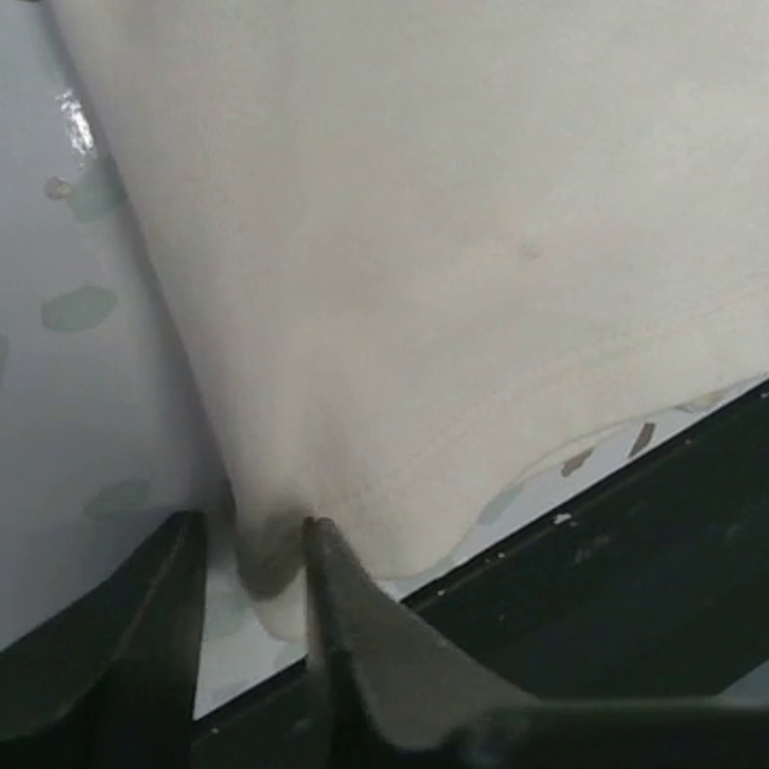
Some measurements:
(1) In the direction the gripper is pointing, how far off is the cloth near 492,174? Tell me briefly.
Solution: Something like 3.9cm.
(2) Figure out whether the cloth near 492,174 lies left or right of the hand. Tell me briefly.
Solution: The cloth near 492,174? right.
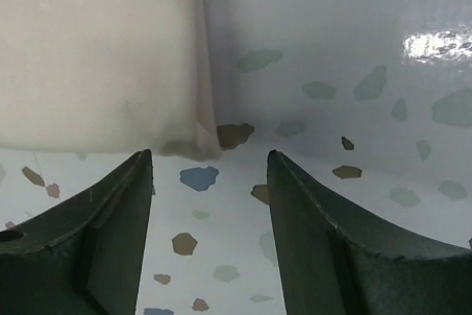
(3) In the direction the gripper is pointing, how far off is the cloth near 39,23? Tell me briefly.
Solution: Something like 3.5cm.
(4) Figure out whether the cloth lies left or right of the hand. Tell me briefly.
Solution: The cloth? left.
